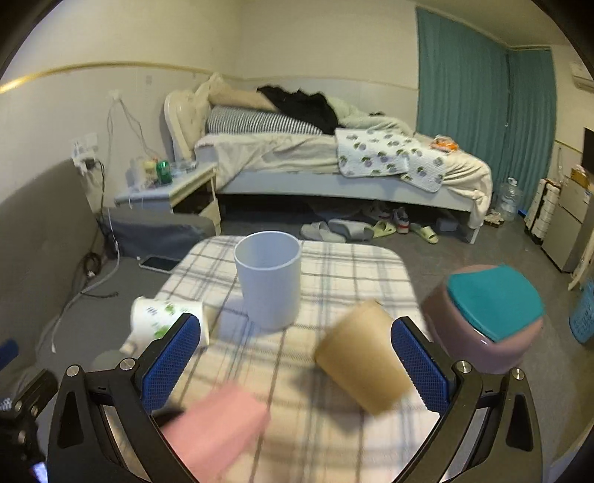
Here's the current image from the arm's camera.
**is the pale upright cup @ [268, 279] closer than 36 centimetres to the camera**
Yes.

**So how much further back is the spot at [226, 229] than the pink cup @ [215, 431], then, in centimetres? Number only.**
135.5

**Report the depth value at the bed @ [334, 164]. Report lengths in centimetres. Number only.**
121.6

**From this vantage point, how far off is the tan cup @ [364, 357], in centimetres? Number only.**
16.2

